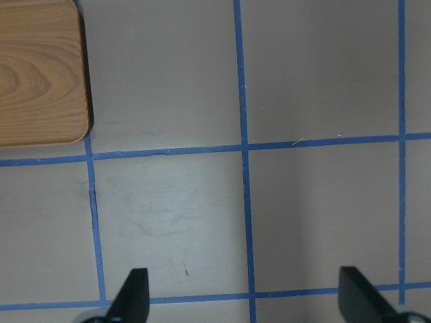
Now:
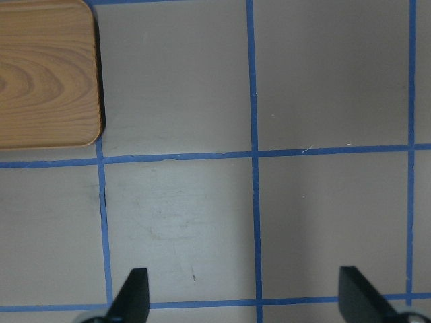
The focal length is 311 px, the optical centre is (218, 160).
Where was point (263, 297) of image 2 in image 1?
[256, 291]
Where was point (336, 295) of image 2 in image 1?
[329, 287]
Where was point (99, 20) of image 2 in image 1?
[84, 15]
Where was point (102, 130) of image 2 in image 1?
[90, 126]
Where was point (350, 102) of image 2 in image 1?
[339, 93]
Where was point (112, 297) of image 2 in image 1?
[106, 295]
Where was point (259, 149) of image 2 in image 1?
[249, 142]
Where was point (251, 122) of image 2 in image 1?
[240, 115]
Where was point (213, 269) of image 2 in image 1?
[205, 264]
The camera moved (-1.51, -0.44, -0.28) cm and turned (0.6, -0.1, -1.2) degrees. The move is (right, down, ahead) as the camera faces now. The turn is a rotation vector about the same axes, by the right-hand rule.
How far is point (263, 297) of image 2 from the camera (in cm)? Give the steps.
Same point in image 1: (256, 291)
Lens distortion: small
Without the rotation = (256, 291) rotated by (-0.6, 0.1, 1.2) degrees = (254, 296)
Parallax in x = 254 − 263 = -9 px, too small to triangulate
Depth ≈ 50.3 cm
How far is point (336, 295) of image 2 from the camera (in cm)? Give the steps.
Same point in image 1: (329, 287)
Lens distortion: small
Without the rotation = (329, 287) rotated by (-0.6, 0.1, 1.2) degrees = (327, 293)
Parallax in x = 327 − 336 = -9 px, too small to triangulate
Depth ≈ 50.1 cm
